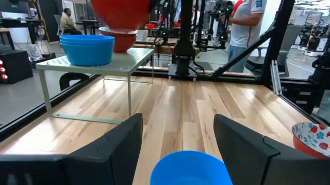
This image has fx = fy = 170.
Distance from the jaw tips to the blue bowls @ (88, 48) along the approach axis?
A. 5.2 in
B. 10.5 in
B
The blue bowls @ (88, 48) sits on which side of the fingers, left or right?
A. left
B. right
A
